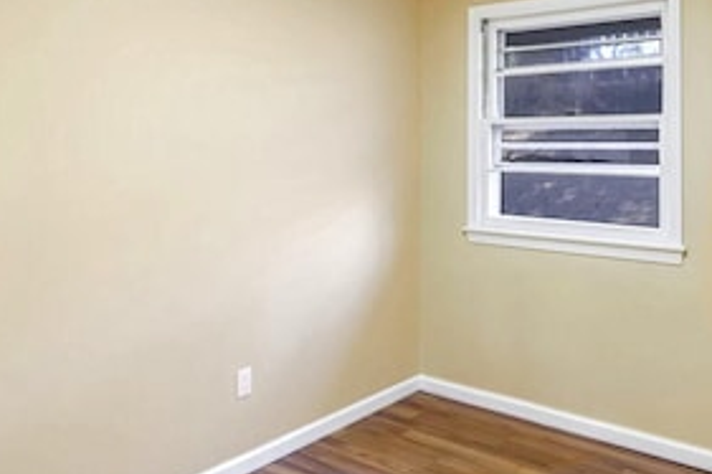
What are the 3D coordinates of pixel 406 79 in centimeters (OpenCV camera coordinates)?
(30, -90, 351)

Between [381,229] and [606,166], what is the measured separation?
48.4 inches

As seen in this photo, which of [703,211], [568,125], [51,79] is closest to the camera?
[51,79]

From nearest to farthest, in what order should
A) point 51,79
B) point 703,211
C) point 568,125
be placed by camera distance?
point 51,79 → point 703,211 → point 568,125

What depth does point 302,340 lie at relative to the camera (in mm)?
3149

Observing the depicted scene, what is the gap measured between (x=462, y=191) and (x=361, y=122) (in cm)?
69

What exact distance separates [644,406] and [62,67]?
2.77 m

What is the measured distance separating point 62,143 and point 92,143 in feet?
0.33

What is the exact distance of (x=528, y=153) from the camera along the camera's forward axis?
3.35 m

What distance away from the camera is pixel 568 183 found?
321 cm

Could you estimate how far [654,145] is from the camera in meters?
2.81

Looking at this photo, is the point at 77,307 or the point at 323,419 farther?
the point at 323,419

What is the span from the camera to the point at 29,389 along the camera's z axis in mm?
2315

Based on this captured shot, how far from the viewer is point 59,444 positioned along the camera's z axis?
2412 millimetres

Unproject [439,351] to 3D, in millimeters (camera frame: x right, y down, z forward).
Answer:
(505, 621, 3718)

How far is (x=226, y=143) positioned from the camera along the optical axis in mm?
2729

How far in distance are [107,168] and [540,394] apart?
2.29m

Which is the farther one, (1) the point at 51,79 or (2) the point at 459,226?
(2) the point at 459,226

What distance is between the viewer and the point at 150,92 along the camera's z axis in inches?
97.3

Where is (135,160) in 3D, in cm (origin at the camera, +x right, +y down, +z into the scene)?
(-80, -30, 247)

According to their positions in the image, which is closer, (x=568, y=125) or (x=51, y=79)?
(x=51, y=79)

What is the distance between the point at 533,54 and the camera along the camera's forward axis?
3267mm

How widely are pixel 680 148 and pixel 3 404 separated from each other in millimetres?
2716
